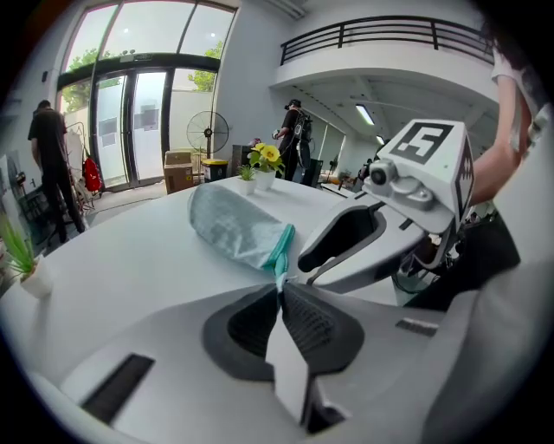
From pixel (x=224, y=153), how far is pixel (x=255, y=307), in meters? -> Roughly 3.048 m.
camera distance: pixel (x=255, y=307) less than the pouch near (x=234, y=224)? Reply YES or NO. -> YES.
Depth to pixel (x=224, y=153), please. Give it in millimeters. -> Around 2502 mm.
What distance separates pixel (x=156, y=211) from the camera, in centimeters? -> It's roughly 24.4 cm from the lens.
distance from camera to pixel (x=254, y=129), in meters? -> Close to 2.591 m.
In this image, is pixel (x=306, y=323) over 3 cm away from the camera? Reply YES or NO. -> YES.
